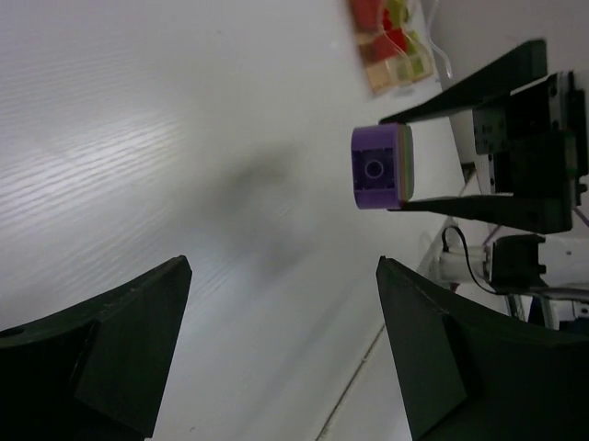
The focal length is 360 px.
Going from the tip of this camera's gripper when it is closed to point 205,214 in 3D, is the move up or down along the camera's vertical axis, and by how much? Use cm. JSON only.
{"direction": "up", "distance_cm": 2.4}

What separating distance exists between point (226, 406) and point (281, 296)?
10.8 cm

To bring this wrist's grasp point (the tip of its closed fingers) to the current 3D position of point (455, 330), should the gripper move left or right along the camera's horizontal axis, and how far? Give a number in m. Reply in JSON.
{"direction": "right", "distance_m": 0.040}

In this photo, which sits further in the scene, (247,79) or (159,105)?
(247,79)

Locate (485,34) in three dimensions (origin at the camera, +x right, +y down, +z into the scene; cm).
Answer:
(36.1, -36.0, 68.8)

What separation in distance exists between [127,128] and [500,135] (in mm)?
270

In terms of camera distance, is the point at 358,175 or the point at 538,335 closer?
the point at 538,335

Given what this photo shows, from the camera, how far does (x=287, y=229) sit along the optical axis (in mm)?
370

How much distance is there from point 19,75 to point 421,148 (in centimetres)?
57.1

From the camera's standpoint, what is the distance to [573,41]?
24.67 inches

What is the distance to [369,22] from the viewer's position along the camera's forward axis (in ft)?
1.58

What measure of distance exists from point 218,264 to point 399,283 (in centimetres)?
21.4

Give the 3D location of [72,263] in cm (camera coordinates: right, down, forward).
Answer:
(-14.2, 2.7, 22.4)

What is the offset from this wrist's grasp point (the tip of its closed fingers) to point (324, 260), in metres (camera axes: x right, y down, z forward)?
(0.037, 0.026, 0.262)

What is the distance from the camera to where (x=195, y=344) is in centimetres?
28.4

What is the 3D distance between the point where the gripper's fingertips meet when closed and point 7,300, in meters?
0.17

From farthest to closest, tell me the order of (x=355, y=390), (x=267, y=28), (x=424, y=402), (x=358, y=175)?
(x=355, y=390), (x=267, y=28), (x=358, y=175), (x=424, y=402)

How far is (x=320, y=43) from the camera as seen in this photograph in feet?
1.43

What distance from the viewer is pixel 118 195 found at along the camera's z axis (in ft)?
0.81

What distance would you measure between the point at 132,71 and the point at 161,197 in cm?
9.3

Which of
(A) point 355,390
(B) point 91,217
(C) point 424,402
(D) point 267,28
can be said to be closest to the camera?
(C) point 424,402

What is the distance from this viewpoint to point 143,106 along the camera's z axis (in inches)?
10.42

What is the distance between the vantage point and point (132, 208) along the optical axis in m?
0.25

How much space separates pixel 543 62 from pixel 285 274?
26.4cm

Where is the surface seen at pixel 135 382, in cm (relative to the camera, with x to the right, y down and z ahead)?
(-4.6, 4.6, 10.1)

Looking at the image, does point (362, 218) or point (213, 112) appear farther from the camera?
point (362, 218)

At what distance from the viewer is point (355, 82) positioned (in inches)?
19.17
